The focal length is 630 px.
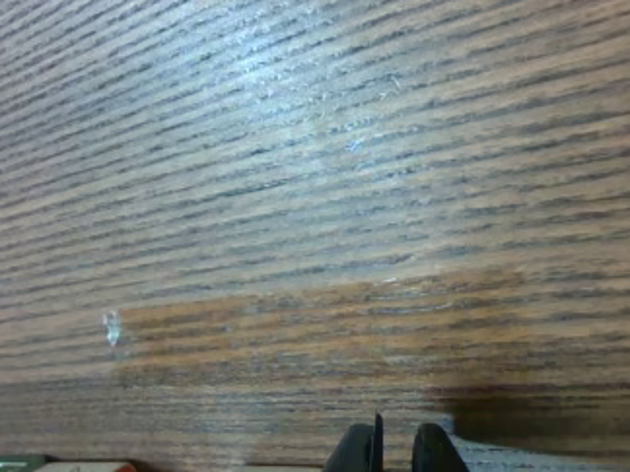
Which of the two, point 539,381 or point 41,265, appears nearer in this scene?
point 539,381

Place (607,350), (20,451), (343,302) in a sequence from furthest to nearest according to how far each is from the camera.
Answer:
(20,451)
(343,302)
(607,350)

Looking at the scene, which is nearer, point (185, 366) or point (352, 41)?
point (352, 41)

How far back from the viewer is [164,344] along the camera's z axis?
131 mm

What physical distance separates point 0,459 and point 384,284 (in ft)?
0.406

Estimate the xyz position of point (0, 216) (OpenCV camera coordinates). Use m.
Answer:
(-0.068, -0.004, 0.148)

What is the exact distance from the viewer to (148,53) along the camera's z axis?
0.374 feet

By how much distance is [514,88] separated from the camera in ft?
0.268

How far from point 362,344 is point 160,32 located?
64 mm

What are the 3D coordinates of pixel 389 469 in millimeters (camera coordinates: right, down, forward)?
(13, 40, 109)

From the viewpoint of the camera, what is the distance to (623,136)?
76mm

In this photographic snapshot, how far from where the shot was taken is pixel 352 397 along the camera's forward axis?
0.358 feet

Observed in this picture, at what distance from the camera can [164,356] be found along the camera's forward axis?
131mm

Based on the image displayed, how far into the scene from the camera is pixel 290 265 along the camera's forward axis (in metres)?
0.109

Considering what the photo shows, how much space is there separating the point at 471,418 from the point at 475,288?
0.072 ft

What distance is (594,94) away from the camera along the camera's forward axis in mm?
77

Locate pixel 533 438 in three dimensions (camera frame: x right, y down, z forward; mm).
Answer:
(33, 31, 93)

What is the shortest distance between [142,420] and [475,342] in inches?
3.12

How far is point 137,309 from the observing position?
0.132m

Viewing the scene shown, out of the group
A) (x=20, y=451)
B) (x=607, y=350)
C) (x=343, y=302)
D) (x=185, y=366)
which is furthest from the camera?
(x=20, y=451)

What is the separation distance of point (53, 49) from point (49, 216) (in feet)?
0.113

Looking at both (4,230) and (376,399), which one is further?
(4,230)

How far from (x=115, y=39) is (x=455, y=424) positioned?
8.9 cm
